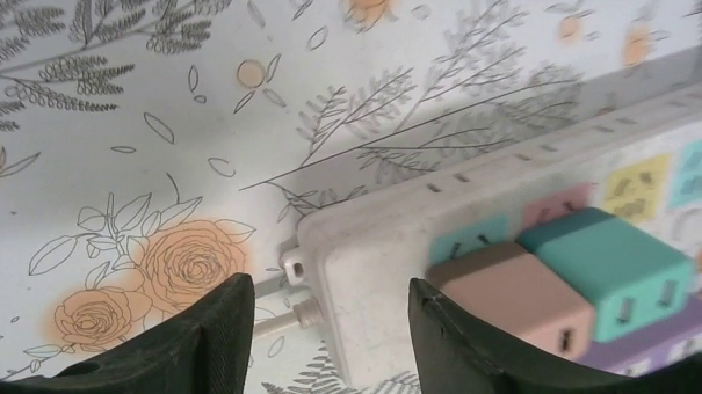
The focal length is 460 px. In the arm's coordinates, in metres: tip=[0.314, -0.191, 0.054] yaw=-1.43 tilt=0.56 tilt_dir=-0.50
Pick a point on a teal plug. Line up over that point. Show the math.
Teal plug: at (634, 278)
Where the gripper would land: (314, 262)
Error right in the picture: about 0.098 m
Error up in the picture: about 0.000 m
Picture right, in the arm's axes = (cos(yaw), sin(yaw)) = (cos(-1.43), sin(-1.43)) = (0.140, -0.990)
Picture up, in the arm's axes = (-sin(yaw), cos(yaw)) = (0.990, 0.140)
Move = error right * picture right + error up * picture up = 0.098 * (0.140, -0.990) + 0.000 * (0.990, 0.140) = (0.014, -0.097) m
Target = tip + move = (0.314, -0.191) + (0.014, -0.097) = (0.328, -0.288) m
Distance to move = sqrt(0.014^2 + (-0.097)^2) = 0.098 m
Already lined up (within 0.02 m)? 0.098 >= 0.02, so no
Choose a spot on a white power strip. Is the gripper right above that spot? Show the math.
White power strip: at (357, 256)
Where the gripper would land: (314, 262)
Error right in the picture: about 0.015 m
Error up in the picture: about 0.002 m
Picture right, in the arm's axes = (cos(yaw), sin(yaw)) = (cos(-1.43), sin(-1.43)) = (0.140, -0.990)
Picture up, in the arm's axes = (-sin(yaw), cos(yaw)) = (0.990, 0.140)
Move = error right * picture right + error up * picture up = 0.015 * (0.140, -0.990) + 0.002 * (0.990, 0.140) = (0.004, -0.015) m
Target = tip + move = (0.314, -0.191) + (0.004, -0.015) = (0.318, -0.206) m
Distance to move = sqrt(0.004^2 + (-0.015)^2) = 0.016 m
Lined up (within 0.02 m)? 0.016 < 0.02, so yes
